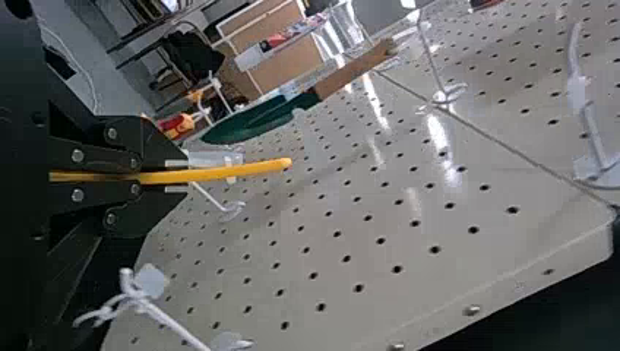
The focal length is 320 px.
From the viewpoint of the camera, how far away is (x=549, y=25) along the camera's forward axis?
36.8cm

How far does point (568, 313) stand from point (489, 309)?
41mm

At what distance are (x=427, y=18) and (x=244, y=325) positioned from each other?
1.979 feet

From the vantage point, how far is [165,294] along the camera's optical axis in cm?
30.9

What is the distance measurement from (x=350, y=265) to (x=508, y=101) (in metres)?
0.218

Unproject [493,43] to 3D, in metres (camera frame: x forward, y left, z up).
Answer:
(0.401, -0.227, 0.167)

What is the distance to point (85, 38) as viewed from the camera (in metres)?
2.540

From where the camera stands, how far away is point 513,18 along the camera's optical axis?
42.6 cm

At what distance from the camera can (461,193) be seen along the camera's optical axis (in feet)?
0.791

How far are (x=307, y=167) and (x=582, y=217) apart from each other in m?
0.252

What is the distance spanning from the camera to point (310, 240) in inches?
10.87

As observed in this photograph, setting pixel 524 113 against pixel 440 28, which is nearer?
pixel 524 113

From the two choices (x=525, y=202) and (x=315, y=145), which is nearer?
(x=525, y=202)

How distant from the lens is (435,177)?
267 mm

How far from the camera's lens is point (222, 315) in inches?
10.03

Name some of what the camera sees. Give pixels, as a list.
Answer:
- yellow handle (249, 170)

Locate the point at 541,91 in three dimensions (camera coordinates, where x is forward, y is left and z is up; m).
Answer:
(0.288, -0.207, 0.076)

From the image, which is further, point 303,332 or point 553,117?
point 553,117
